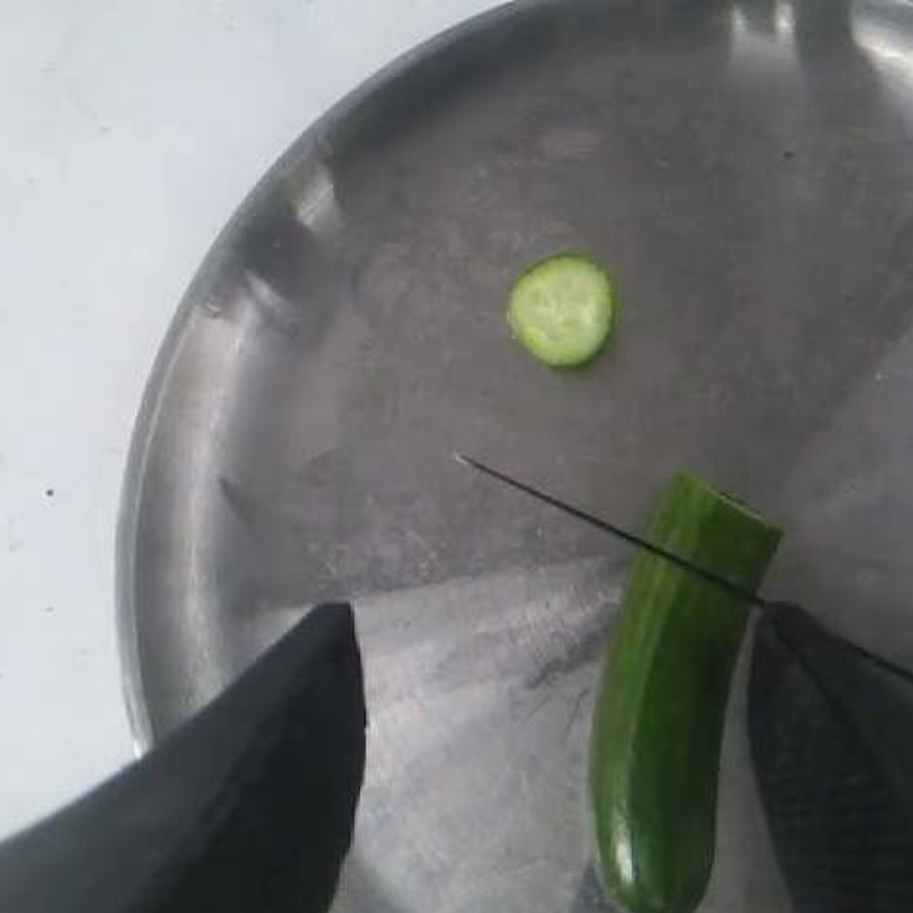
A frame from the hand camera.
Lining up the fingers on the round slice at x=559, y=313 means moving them 1 mm to the right and 21 mm up.
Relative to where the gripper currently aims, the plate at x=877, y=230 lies 74 mm to the right and 36 mm up.
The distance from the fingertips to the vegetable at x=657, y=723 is 59 mm.
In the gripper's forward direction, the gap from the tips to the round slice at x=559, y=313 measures 102 mm.
